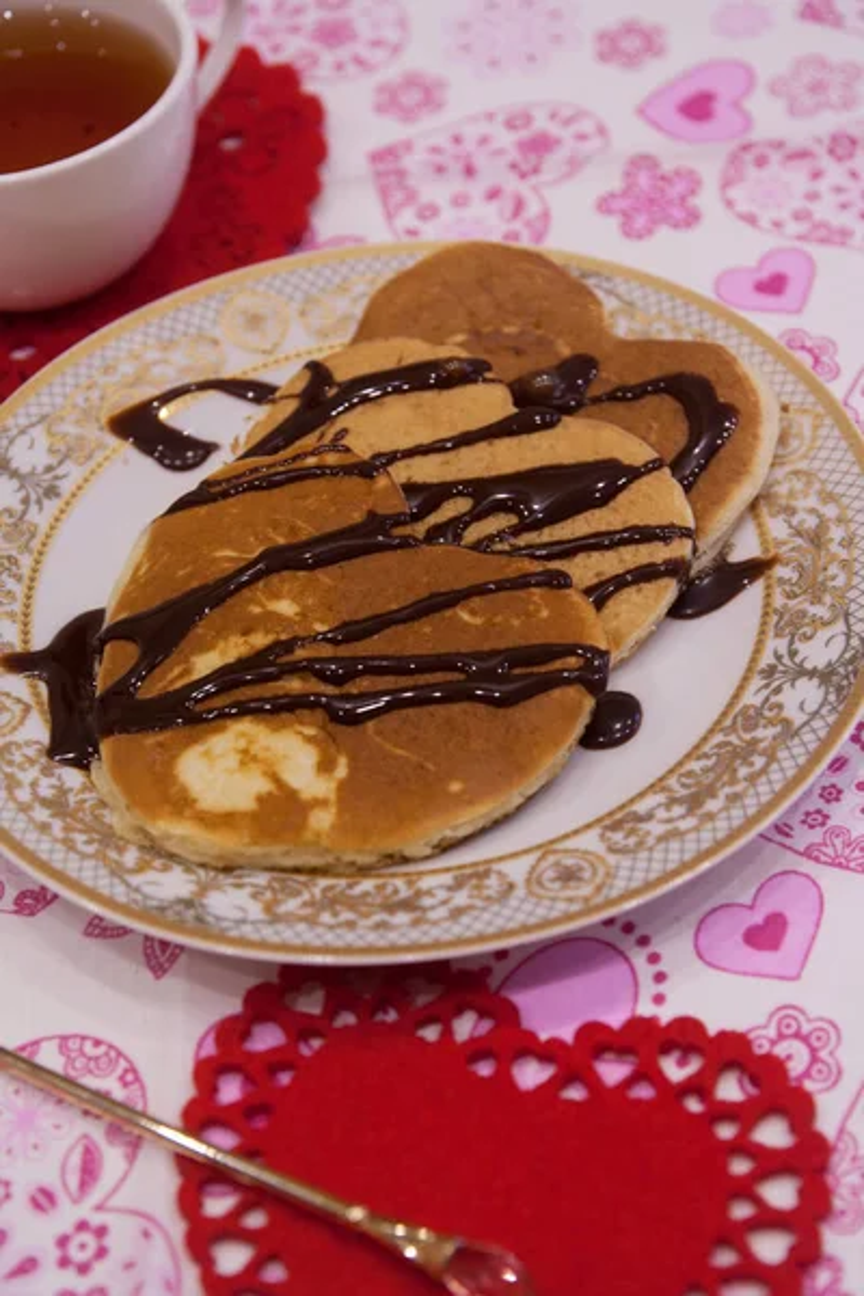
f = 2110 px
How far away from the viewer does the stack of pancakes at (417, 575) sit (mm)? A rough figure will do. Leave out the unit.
497
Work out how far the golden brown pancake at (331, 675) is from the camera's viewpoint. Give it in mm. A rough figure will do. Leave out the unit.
479
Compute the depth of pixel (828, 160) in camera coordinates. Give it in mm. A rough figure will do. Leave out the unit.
654
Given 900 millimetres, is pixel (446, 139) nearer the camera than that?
Yes.
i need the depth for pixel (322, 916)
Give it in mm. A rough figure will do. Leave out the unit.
454
